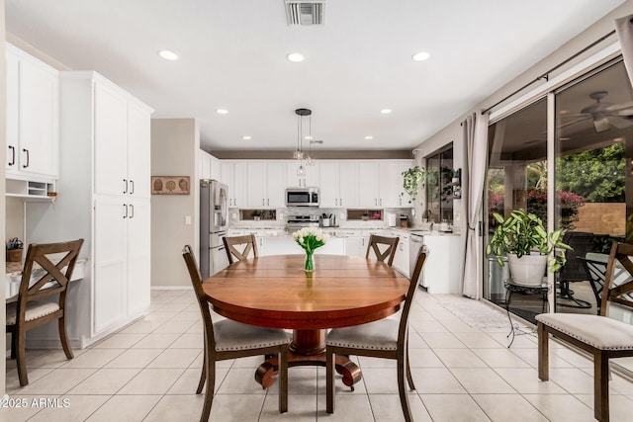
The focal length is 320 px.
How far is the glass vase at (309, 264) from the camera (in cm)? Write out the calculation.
Edge pixels: (309, 251), (308, 274)
True size ≈ 16.8 cm
Size in pixels = √((309 − 308)² + (274 − 251)²) = 23 px
Depth = focal length × true size ÷ size in pixels = 320 × 16.8 ÷ 23 = 233.7 cm
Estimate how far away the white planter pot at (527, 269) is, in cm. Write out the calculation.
Edge pixels: (508, 266), (546, 266)
True size ≈ 33.1 cm
Size in pixels = 546 − 508 = 38 px
Depth = focal length × true size ÷ size in pixels = 320 × 33.1 ÷ 38 = 278.7 cm
